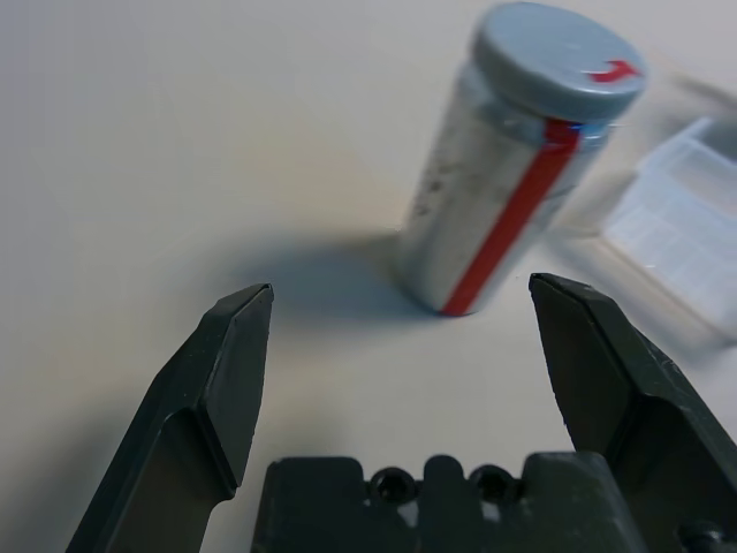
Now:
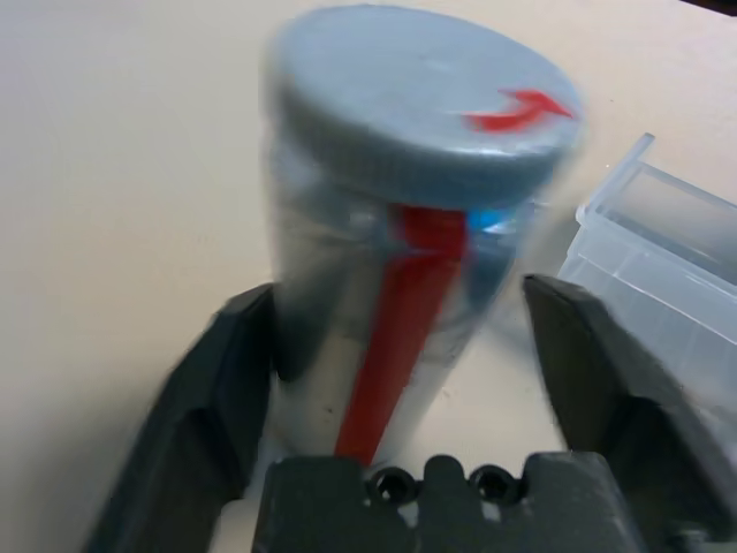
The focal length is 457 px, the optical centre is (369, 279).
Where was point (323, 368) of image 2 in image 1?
[453, 231]
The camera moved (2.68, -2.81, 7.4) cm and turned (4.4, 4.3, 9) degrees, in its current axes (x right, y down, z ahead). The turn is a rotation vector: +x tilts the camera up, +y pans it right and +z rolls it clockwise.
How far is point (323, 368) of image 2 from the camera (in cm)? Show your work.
Match in image 1: (453, 231)
Lens distortion: small
With the camera's turn undone = (453, 231) rotated by (-4.4, -4.3, -9) degrees = (412, 257)
Shift in y = 257 - 368 = -111 px
Pixels from centre = 257 - 279 = -22 px
Depth = (focal length · move down - pixels from centre · move ahead) / shift = (457 · (-2.81) - (-22) · 7.4) / (-111) = (-1284.17 - (-162.8)) / (-111) = -1121.37 / (-111) = 10.1 cm
